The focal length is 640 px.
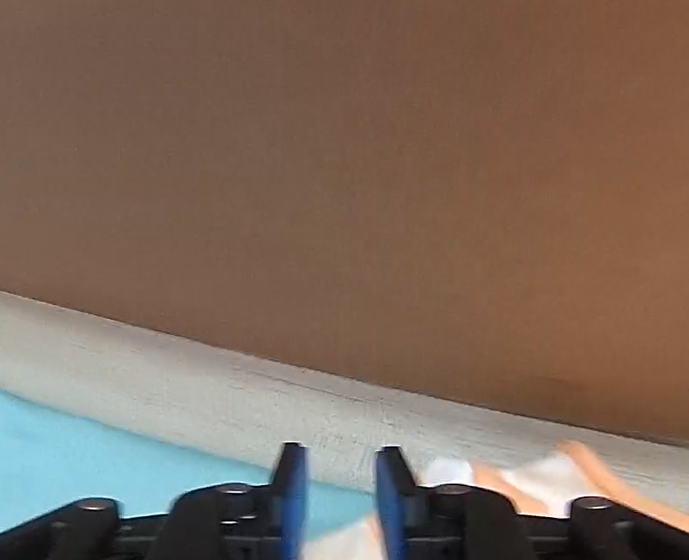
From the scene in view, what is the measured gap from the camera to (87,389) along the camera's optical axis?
0.236 m

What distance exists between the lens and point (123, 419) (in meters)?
0.224

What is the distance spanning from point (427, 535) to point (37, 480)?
17.2cm

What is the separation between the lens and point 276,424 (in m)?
0.220

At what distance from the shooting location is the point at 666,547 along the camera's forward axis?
2.89 inches

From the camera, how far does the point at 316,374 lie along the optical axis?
237 mm

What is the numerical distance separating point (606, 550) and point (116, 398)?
7.90 inches

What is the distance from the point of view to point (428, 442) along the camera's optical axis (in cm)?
21.1

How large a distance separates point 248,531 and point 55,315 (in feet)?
0.728

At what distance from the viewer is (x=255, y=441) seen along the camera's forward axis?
21.3 cm

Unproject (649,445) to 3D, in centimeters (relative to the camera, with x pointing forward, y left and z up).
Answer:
(19.9, -10.5, -5.6)

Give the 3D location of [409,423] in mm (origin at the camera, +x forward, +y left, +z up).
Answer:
(217, -22, -49)

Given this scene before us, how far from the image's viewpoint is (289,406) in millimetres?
225

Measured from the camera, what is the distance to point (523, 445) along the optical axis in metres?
0.209

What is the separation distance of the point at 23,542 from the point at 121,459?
14.5cm

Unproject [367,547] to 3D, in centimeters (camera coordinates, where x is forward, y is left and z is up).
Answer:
(17.2, -0.6, -7.6)
